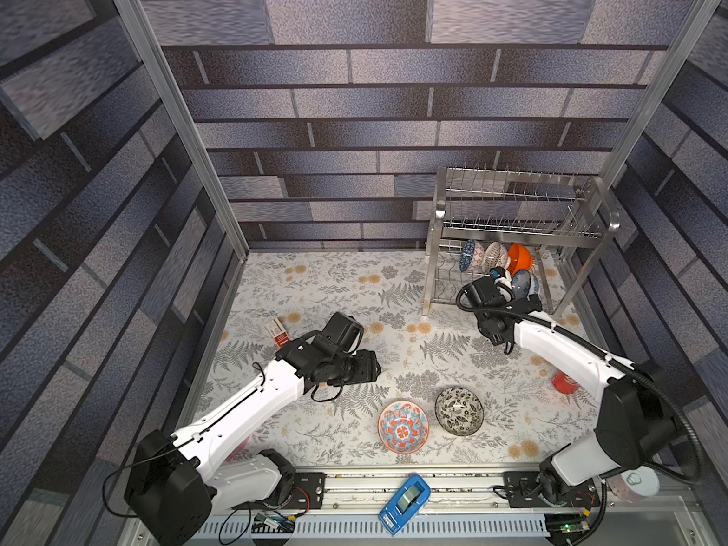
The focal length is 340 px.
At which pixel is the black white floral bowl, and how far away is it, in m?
(458, 411), 0.863 m
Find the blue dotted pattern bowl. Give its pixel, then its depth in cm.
(468, 248), 115.9 cm
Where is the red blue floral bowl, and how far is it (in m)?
(403, 426), 0.839 m
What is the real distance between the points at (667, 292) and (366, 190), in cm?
85.6
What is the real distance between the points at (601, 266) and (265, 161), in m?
1.09
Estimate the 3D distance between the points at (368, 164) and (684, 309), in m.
0.88
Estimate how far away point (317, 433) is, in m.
0.84
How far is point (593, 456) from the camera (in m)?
0.55
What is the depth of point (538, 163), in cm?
101.6
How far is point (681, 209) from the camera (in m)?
0.78
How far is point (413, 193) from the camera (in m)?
1.09
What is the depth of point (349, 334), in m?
0.63
